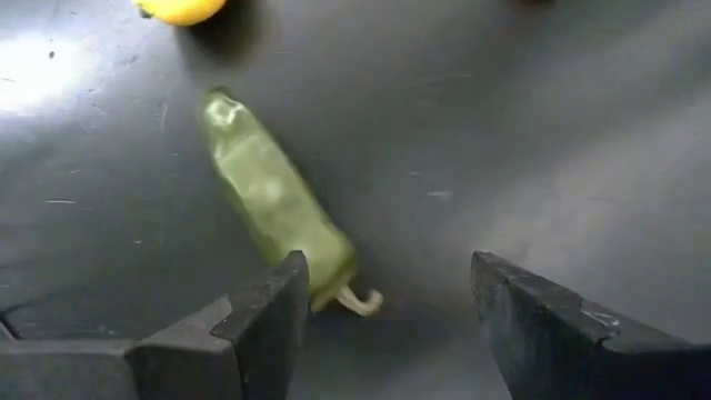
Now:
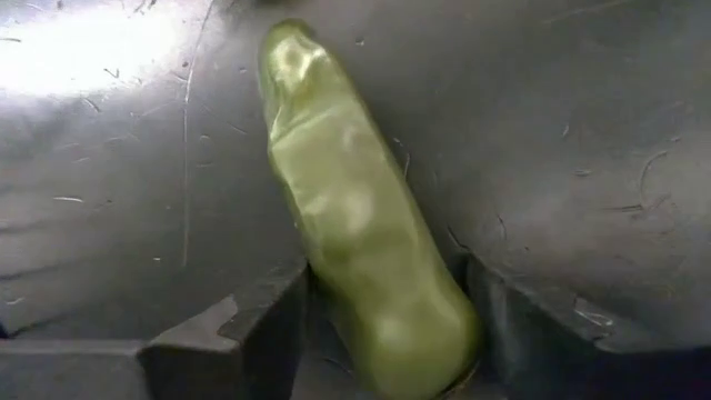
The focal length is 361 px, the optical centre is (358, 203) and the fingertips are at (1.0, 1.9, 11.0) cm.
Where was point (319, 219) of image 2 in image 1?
[253, 197]
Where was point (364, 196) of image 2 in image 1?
[276, 182]
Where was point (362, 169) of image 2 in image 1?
[274, 168]
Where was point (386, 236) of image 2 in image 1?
[291, 202]
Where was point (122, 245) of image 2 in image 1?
[108, 234]
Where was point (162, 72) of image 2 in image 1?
[140, 109]
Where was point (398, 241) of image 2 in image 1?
[297, 203]
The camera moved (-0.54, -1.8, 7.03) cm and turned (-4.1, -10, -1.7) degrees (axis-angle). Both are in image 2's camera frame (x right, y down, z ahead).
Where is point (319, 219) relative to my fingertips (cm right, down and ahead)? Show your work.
Same point in image 1: (253, 197)
Lens distortion: small
Without the rotation = (253, 197) rotated by (4.1, 10, 1.7) degrees = (319, 170)
Parallax in y = 170 - 219 = -49 px
Pixels from centre = 170 - 203 = -33 px
Depth = (focal length * move down - pixels from centre * move ahead) / parallax = (361 * (-1.8) - (-33) * 7.03) / (-49) = (-649.8 - (-231.99)) / (-49) = -417.81 / (-49) = 8.5 cm
Right of the camera = (x - centre x) * depth / focal length = (319 - 358) * 8.5 / 361 = -0.9 cm
Down from the camera = (y - centre y) * depth / focal length = (219 - 203) * 8.5 / 361 = 0.4 cm
From the fingertips = (right, down, depth) - fingertips = (-0.9, 0.4, 8.5) - (1.0, 1.9, 11.0) = (-1.9, -1.5, -2.5) cm
Would the fingertips close on that exact spot? no
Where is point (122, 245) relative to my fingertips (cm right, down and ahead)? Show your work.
Same point in image 1: (108, 234)
Lens distortion: small
Without the rotation = (108, 234) rotated by (4.1, 10, 1.7) degrees = (192, 201)
Parallax in x = 192 - 122 = 70 px
Pixels from centre = 192 - 358 = -166 px
Depth = (focal length * move right - pixels from centre * move ahead) / parallax = (361 * (-0.54) - (-166) * 7.03) / 70 = (-194.94 - (-1166.98)) / 70 = 972.04 / 70 = 13.9 cm
Right of the camera = (x - centre x) * depth / focal length = (122 - 358) * 13.9 / 361 = -9.1 cm
Down from the camera = (y - centre y) * depth / focal length = (245 - 203) * 13.9 / 361 = 1.6 cm
From the fingertips = (right, down, depth) - fingertips = (-9.1, 1.6, 13.9) - (1.0, 1.9, 11.0) = (-10.1, -0.3, 2.9) cm
Would the fingertips close on that exact spot? no
